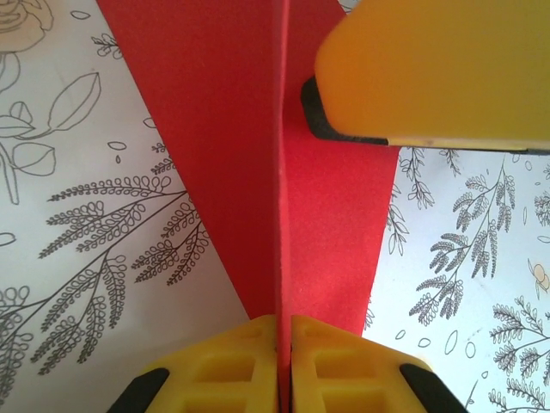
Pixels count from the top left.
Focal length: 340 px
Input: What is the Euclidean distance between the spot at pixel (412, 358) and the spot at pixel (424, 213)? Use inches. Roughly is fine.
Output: Just about 3 inches.
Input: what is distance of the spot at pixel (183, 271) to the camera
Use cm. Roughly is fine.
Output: About 9 centimetres.
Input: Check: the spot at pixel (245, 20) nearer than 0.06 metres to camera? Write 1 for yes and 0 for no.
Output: 0
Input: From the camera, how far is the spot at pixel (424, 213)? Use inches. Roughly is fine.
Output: Somewhere near 6 inches.
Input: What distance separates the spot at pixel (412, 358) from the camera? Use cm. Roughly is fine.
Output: It's 7 centimetres away.
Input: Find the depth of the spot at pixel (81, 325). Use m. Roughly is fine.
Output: 0.08 metres.
